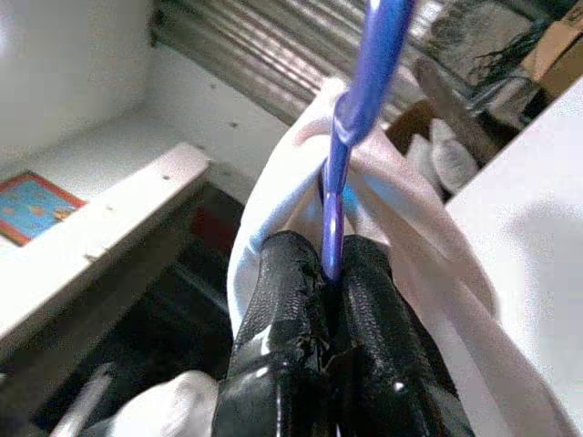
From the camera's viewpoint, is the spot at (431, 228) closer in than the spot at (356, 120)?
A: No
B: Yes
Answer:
A: No
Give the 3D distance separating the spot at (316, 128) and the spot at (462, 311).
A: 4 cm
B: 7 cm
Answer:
B: 7 cm
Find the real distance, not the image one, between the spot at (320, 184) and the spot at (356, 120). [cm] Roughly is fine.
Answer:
3 cm
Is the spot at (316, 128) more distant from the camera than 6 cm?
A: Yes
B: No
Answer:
A: Yes
